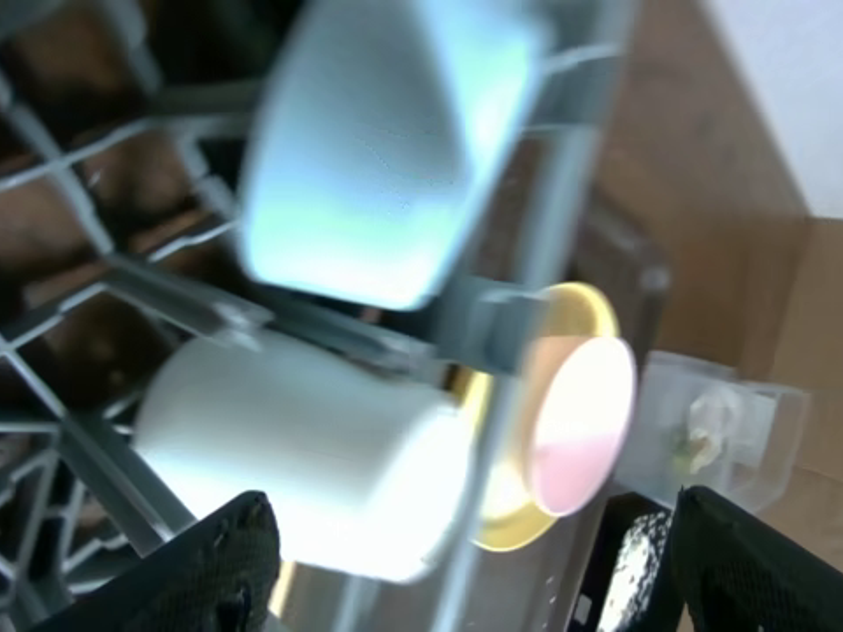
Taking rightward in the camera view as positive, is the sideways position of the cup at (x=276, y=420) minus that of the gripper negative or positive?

Negative

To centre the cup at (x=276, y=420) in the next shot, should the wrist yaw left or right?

Left

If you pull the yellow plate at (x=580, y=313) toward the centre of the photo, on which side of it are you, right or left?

Left

